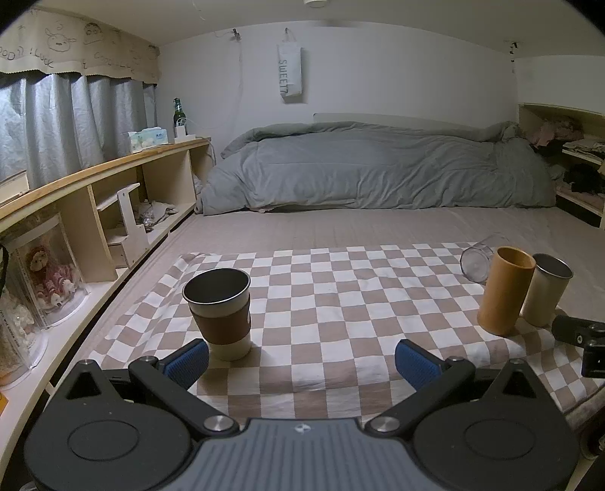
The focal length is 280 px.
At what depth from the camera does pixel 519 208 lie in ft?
3.54

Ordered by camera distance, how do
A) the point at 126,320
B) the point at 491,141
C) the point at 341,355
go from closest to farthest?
the point at 341,355, the point at 126,320, the point at 491,141

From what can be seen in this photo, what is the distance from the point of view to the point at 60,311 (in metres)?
0.45

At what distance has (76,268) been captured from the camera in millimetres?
505

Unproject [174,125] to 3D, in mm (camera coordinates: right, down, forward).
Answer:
(-689, -809, 1263)

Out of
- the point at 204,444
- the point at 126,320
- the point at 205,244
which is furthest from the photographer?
the point at 205,244

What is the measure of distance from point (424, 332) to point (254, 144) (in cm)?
114.8

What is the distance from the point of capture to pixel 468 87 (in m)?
1.18

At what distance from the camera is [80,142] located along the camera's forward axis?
709mm

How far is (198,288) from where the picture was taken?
1.124 ft

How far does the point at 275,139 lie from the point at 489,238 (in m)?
1.06

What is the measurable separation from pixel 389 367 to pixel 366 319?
9.8 cm

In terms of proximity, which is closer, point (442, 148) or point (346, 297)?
point (346, 297)

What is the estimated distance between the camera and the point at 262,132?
124.9cm

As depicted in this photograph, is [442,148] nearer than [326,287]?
No

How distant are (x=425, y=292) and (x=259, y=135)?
1149mm

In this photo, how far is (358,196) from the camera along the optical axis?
1122mm

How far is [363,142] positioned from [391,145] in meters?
0.14

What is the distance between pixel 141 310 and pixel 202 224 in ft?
1.92

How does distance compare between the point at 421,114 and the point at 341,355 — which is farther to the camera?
the point at 421,114

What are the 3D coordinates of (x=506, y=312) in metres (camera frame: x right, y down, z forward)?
(0.293, 0.054, 0.320)

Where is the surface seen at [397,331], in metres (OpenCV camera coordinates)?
(0.138, 0.082, 0.380)

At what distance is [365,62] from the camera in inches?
45.75
